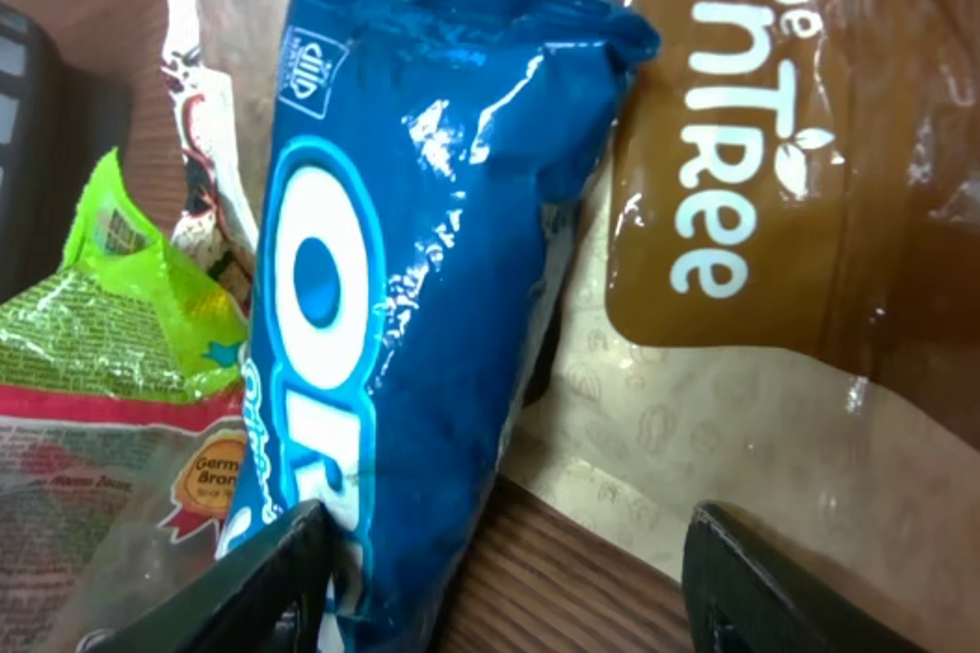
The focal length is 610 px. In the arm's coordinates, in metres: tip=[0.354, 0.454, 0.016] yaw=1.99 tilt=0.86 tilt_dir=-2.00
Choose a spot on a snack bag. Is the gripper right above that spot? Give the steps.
Snack bag: pixel (82, 432)
Spot straight below the gripper: (572, 520)
Error right in the picture ≈ -0.128 m
Error up in the picture ≈ 0.014 m
Picture right, in the arm's axes = (cos(yaw), sin(yaw)) = (cos(1.99), sin(1.99)) = (-0.407, 0.913)
Picture up, in the arm's axes = (-sin(yaw), cos(yaw)) = (-0.913, -0.407)
Move = error right × picture right + error up × picture up = -0.128 × (-0.407, 0.913) + 0.014 × (-0.913, -0.407) = (0.039, -0.123) m
Target = tip + move = (0.354, 0.454) + (0.039, -0.123) = (0.393, 0.331) m
Length of the move = √(0.039² + (-0.123)²) = 0.129 m
Lined up (within 0.02 m)? 0.129 ≥ 0.02, so no
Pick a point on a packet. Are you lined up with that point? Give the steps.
Packet: pixel (454, 82)
Spot straight below the gripper: (572, 520)
Error right in the picture ≈ 0.014 m, ignoring height (the point only appears left of the landing spot because of the viewpoint)
Error up in the picture ≈ 0.059 m
Picture right, in the arm's axes = (cos(yaw), sin(yaw)) = (cos(1.99), sin(1.99)) = (-0.407, 0.913)
Picture up, in the arm's axes = (-sin(yaw), cos(yaw)) = (-0.913, -0.407)
Move = error right × picture right + error up × picture up = 0.014 × (-0.407, 0.913) + 0.059 × (-0.913, -0.407) = (-0.060, -0.011) m
Target = tip + move = (0.354, 0.454) + (-0.060, -0.011) = (0.294, 0.443) m
Length of the move = √((-0.060)² + (-0.011)²) = 0.061 m
Lined up (within 0.02 m)? 0.061 ≥ 0.02, so no
